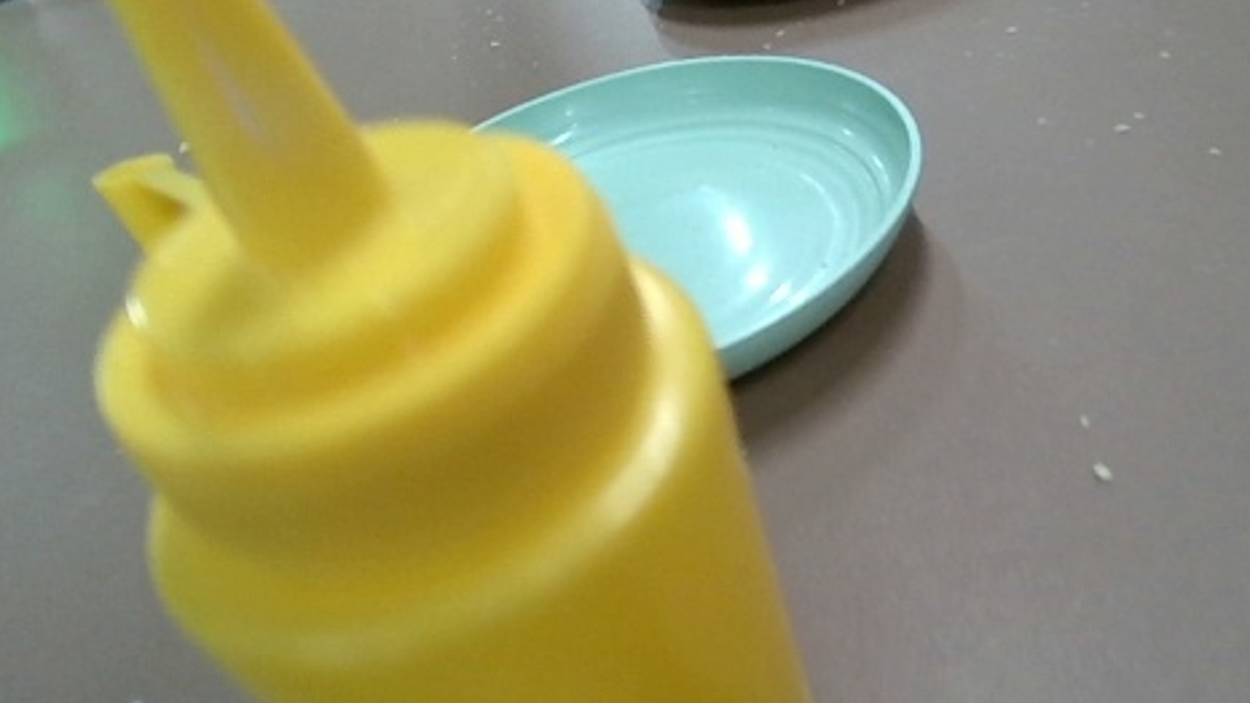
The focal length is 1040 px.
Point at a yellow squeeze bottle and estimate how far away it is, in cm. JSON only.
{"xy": [427, 427], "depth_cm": 6.3}
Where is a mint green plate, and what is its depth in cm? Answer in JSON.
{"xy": [760, 175], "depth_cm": 36.7}
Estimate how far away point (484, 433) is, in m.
0.065
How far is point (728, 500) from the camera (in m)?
0.085
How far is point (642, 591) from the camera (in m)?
0.077
